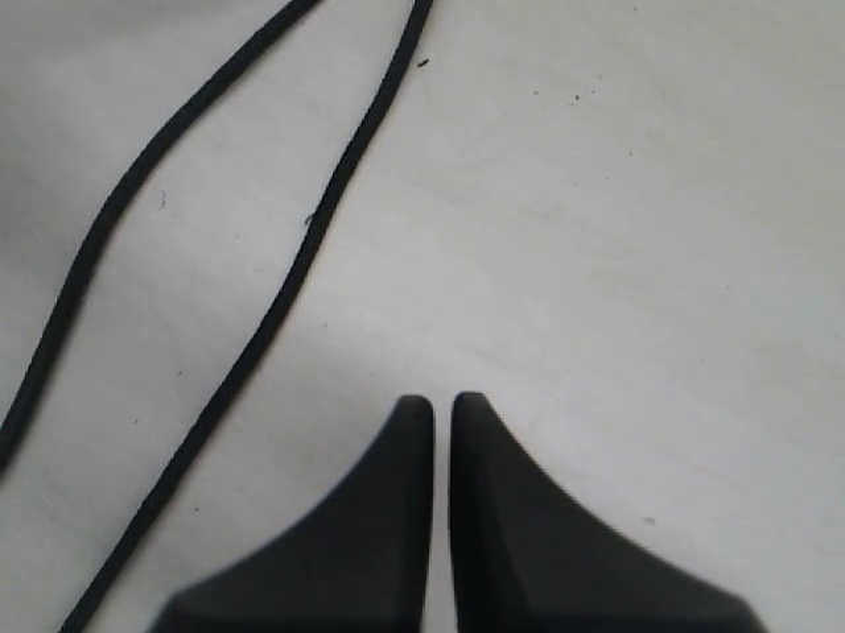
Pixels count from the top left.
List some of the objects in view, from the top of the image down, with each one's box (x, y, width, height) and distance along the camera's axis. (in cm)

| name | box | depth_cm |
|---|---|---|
| black cable | [59, 0, 374, 633] | 22.8 |
| black cable | [0, 0, 322, 481] | 24.8 |

